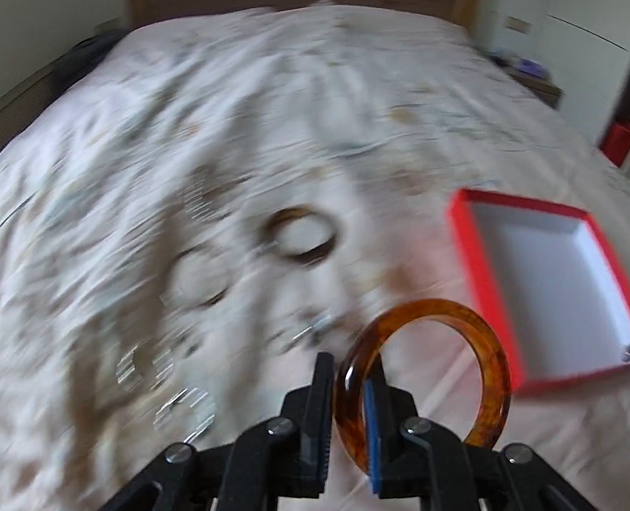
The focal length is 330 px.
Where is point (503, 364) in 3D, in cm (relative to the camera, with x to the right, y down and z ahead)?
(7.6, 4.4, 11.2)

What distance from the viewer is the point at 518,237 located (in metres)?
0.324

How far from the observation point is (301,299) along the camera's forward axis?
282 mm

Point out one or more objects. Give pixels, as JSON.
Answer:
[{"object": "amber bangle", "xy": [483, 360]}]

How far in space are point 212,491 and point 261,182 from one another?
351mm

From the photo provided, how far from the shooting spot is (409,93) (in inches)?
23.81

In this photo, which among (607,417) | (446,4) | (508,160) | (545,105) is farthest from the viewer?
(446,4)

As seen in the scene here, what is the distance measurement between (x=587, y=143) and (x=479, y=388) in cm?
68.0

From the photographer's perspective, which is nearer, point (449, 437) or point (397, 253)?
point (449, 437)

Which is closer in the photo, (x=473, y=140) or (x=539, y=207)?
(x=539, y=207)

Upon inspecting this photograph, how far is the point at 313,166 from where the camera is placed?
1.292 ft

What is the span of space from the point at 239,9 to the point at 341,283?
170.2 centimetres

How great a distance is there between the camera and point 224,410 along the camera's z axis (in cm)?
21.9

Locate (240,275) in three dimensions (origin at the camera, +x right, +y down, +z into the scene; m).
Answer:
(-0.069, 0.017, 0.299)

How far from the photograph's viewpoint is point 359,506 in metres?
0.169

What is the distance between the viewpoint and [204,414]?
21.5cm

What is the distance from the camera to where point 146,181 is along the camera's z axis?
38.3 centimetres

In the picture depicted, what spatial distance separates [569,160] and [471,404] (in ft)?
1.689
